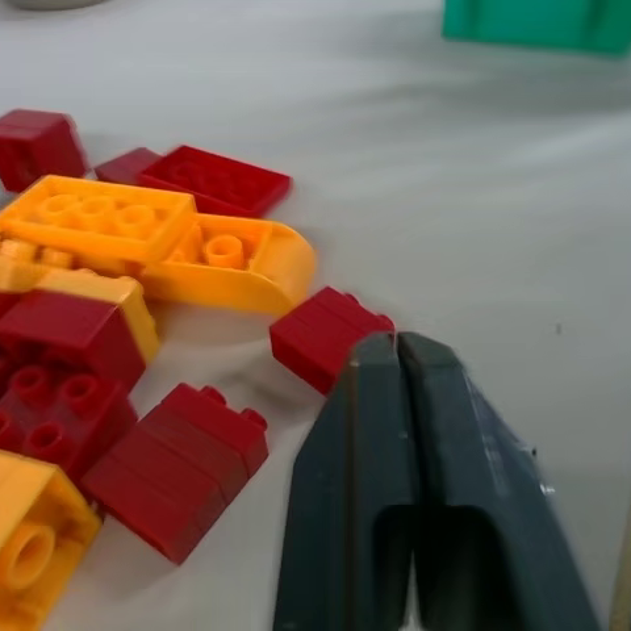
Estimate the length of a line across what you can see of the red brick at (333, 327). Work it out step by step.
Physical size ~ 3.2 cm
Edges: (288, 370), (359, 303)
Apparent size = sqrt((359 - 288)**2 + (370 - 303)**2) = 98 px
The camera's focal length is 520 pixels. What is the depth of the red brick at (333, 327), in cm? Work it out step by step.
Depth = focal length * physical size / apparent size = 520 * 3.2 / 98 = 17.0 cm
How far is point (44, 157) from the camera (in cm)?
23.7
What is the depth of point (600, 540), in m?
0.129
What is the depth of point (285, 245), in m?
0.186
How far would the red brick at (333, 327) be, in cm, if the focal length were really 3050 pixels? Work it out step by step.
Depth = focal length * physical size / apparent size = 3050 * 3.2 / 98 = 99.6 cm
